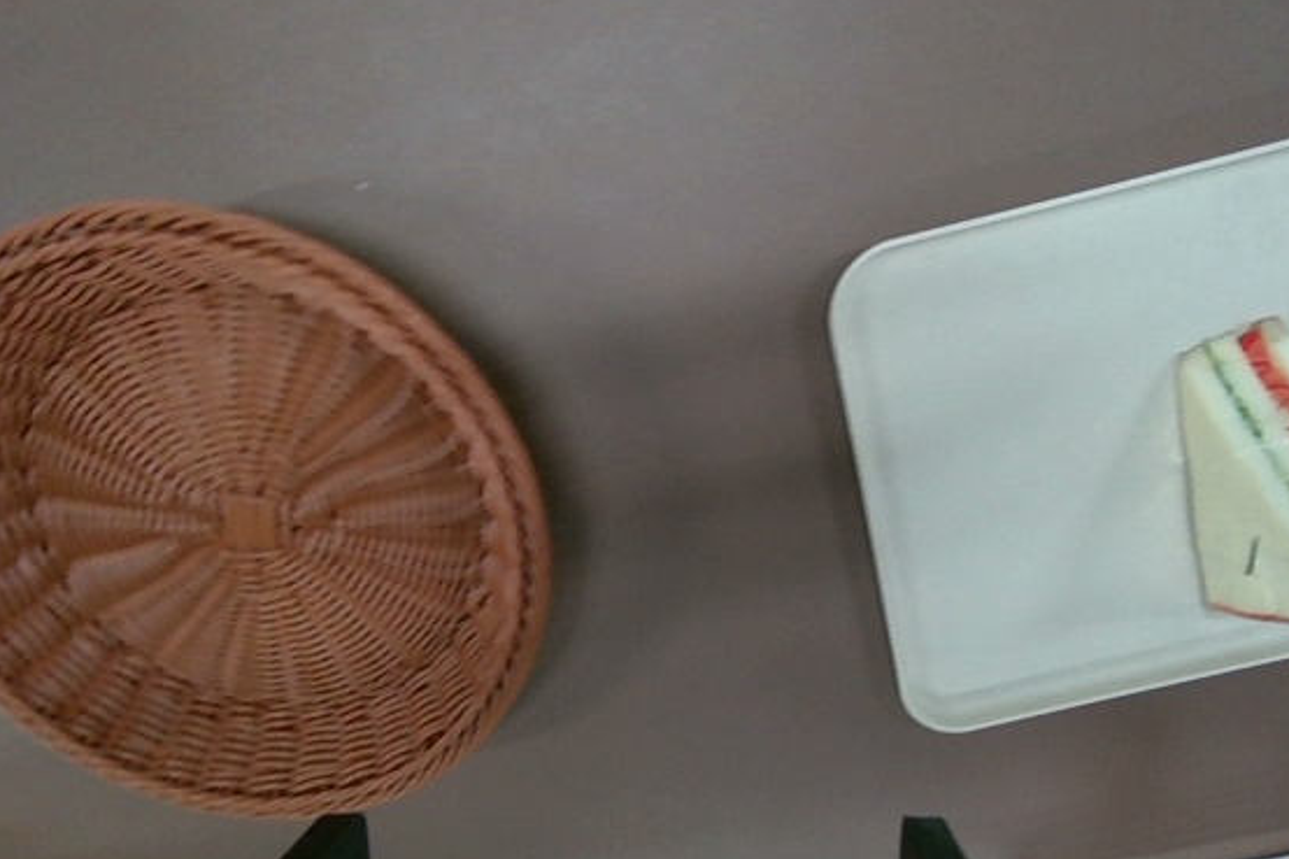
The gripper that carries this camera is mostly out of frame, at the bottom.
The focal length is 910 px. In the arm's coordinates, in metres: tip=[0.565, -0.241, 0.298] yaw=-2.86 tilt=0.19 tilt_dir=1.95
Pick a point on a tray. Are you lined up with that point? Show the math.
Tray: at (1006, 343)
Where the gripper would land: (668, 437)
Error right in the picture ≈ 0.160 m
Error up in the picture ≈ 0.043 m
Picture right, in the arm's axes = (cos(yaw), sin(yaw)) = (cos(-2.86), sin(-2.86)) = (-0.961, -0.278)
Picture up, in the arm's axes = (-sin(yaw), cos(yaw)) = (0.278, -0.961)
Move = error right * picture right + error up * picture up = 0.160 * (-0.961, -0.278) + 0.043 * (0.278, -0.961) = (-0.142, -0.086) m
Goal = tip + move = (0.565, -0.241) + (-0.142, -0.086) = (0.423, -0.327) m
Distance to move = sqrt((-0.142)^2 + (-0.086)^2) = 0.166 m
Lined up (within 0.02 m)? 0.166 >= 0.02, so no
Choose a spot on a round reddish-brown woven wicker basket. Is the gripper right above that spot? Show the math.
Round reddish-brown woven wicker basket: at (254, 564)
Where the gripper would land: (668, 437)
Error right in the picture ≈ -0.207 m
Error up in the picture ≈ -0.059 m
Picture right, in the arm's axes = (cos(yaw), sin(yaw)) = (cos(-2.86), sin(-2.86)) = (-0.961, -0.278)
Picture up, in the arm's axes = (-sin(yaw), cos(yaw)) = (0.278, -0.961)
Move = error right * picture right + error up * picture up = -0.207 * (-0.961, -0.278) + (-0.059) * (0.278, -0.961) = (0.183, 0.114) m
Goal = tip + move = (0.565, -0.241) + (0.183, 0.114) = (0.748, -0.127) m
Distance to move = sqrt(0.183^2 + 0.114^2) = 0.216 m
Lined up (within 0.02 m)? 0.216 >= 0.02, so no
